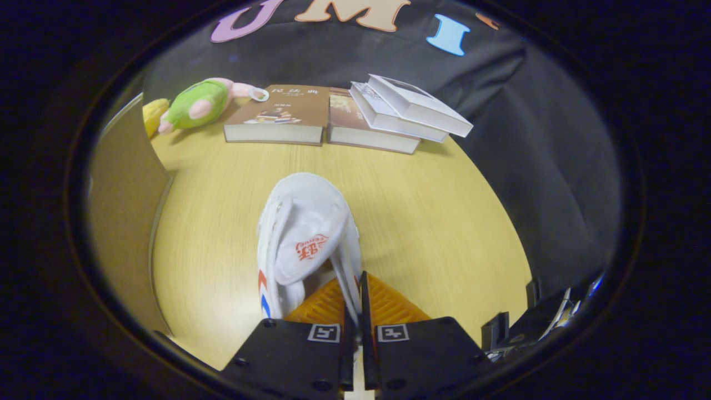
I need the actual distance from the tabletop at (222, 222) to point (415, 245), not the on-screen one. A rough figure will do. Tell me briefly. -> About 23 cm.
I need the actual distance from point (333, 307) to point (387, 265), not the on-screen one. A rough figure will do. Tell me briefly. -> About 10 cm.
I need the actual distance from point (400, 154) to point (409, 208), not the on-screen one. A rough figure will do. Tell me briefly. -> About 14 cm.
I need the actual distance from point (353, 81) to point (419, 160), not the on-screen one. A rough figure will do. Tell me briefly. -> About 49 cm.
Depth to the tabletop at (222, 222), please. A rough figure will do. Tell me briefly. -> Looks like 16 cm.
What depth does the camera see point (387, 265) at? A rough figure will do. Tell me briefly. -> Looks like 19 cm.
